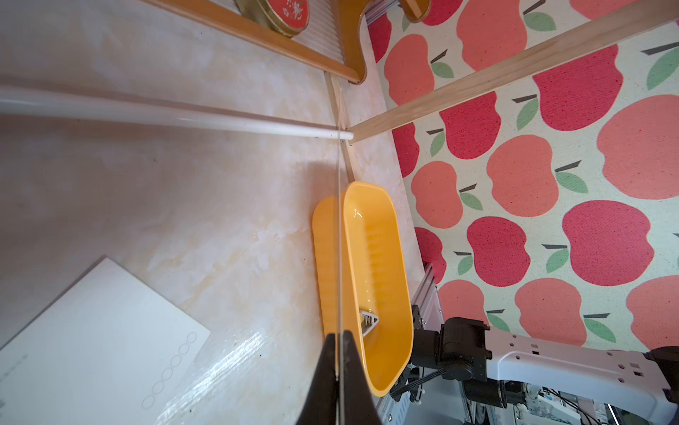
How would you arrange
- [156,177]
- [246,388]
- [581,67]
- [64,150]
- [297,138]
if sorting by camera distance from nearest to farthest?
[64,150] < [156,177] < [246,388] < [297,138] < [581,67]

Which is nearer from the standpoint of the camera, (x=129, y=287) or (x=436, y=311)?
(x=129, y=287)

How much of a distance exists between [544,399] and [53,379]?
532 mm

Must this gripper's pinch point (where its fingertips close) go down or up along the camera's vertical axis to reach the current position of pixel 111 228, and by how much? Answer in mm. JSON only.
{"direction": "up", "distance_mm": 38}

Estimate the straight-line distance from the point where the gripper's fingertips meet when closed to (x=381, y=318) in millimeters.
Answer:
339

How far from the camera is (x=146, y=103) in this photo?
0.19 m

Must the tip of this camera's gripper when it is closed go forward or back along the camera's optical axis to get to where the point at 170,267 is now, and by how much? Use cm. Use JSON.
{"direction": "forward", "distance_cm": 8.8}

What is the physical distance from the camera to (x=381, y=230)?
412 mm

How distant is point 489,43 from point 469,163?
0.27 m

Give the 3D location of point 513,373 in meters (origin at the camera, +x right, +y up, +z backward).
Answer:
(0.267, -0.230, -0.355)

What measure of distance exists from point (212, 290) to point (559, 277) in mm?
767

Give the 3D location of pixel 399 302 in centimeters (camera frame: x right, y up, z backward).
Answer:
(10.6, -14.5, -38.8)

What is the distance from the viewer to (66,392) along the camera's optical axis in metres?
0.13

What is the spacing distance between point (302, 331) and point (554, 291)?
672 millimetres

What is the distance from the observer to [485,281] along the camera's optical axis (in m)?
0.68

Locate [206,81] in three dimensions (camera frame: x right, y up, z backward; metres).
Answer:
(-0.128, 0.118, -0.235)

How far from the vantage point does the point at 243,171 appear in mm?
252

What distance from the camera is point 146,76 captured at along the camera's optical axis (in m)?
0.19

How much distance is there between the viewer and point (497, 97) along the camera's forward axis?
587 millimetres

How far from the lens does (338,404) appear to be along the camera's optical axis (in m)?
0.07

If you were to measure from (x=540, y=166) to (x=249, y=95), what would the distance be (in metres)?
0.66

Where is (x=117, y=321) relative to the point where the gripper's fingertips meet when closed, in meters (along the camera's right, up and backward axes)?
(-0.142, -0.018, -0.059)

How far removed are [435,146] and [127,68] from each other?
67.4 centimetres

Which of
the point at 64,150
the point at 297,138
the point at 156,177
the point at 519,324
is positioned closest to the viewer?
the point at 64,150

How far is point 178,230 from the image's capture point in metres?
0.19

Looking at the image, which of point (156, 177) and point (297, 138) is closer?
point (156, 177)

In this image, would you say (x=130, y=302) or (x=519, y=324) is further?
(x=519, y=324)
